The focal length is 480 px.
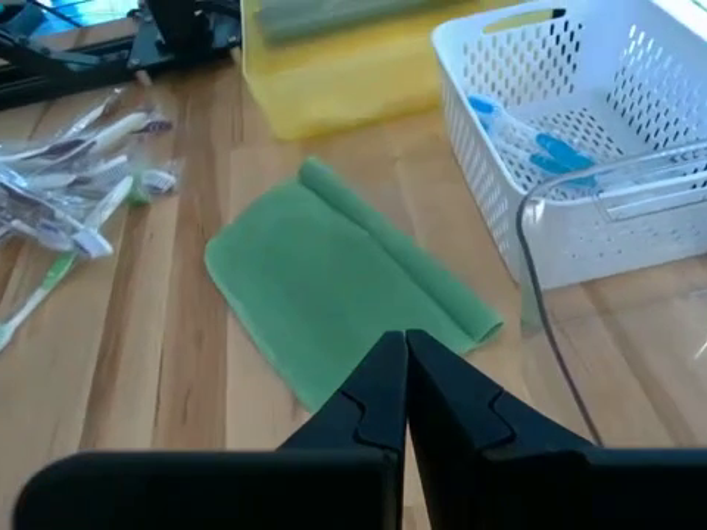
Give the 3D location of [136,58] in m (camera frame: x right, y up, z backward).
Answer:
(-0.238, 0.227, -0.525)

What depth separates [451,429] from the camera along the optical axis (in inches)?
2.66

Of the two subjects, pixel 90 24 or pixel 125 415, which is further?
pixel 90 24

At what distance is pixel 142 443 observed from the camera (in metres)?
0.268

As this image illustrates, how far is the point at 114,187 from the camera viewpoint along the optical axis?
1.293ft

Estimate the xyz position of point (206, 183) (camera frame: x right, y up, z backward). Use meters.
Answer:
(-0.122, 0.068, -0.402)

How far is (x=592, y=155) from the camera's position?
34.3 centimetres

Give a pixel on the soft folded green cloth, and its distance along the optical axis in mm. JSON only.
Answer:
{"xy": [343, 287], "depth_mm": 301}

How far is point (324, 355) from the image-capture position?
11.00 inches

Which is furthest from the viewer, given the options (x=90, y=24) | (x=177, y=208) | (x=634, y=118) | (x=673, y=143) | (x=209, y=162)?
(x=90, y=24)

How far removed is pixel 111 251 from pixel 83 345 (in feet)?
0.231

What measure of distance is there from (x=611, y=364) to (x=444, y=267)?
0.111 m

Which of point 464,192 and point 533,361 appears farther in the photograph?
point 464,192

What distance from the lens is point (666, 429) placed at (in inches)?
8.85

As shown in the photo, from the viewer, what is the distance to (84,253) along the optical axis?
37.2 centimetres

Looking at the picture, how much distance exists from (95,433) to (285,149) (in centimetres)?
25.6

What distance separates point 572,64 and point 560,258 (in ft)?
0.664

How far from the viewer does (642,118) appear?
1.097 feet
